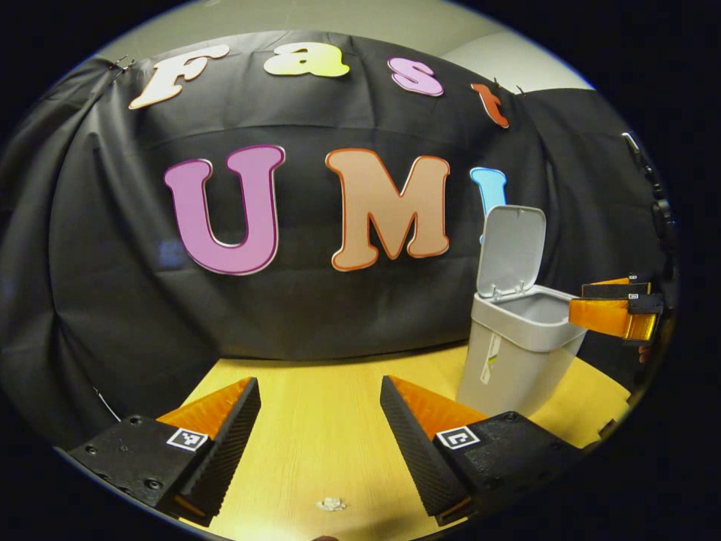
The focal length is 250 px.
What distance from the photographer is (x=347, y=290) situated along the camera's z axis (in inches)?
21.81

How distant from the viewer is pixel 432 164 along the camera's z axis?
20.59 inches

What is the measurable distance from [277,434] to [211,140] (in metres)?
0.734

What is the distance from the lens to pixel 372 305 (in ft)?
1.898

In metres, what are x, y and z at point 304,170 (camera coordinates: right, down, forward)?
(-0.113, -0.247, 0.468)

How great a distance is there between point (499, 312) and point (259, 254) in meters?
0.473

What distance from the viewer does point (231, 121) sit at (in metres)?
0.402

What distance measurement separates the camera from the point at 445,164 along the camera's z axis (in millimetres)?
531

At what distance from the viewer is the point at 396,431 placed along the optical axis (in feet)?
0.329

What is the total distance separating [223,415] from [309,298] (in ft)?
1.521

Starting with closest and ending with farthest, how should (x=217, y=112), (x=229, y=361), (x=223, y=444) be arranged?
(x=223, y=444) → (x=217, y=112) → (x=229, y=361)

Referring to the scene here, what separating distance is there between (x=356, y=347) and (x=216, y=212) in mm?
512

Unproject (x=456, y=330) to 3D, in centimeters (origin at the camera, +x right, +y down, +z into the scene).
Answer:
(28.3, 19.1, 64.1)

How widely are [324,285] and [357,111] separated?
484 mm

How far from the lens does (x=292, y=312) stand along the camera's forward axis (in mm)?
544

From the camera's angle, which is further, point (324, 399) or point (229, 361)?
point (229, 361)

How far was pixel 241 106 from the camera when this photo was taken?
39.7 centimetres

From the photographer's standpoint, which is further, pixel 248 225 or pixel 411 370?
pixel 411 370

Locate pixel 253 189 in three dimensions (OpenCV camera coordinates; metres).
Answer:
(-0.217, -0.195, 0.440)

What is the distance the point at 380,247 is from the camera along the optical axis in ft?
1.785

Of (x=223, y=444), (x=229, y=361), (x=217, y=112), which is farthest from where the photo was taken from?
(x=229, y=361)

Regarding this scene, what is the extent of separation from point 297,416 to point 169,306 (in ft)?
1.456

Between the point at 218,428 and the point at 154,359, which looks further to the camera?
the point at 154,359
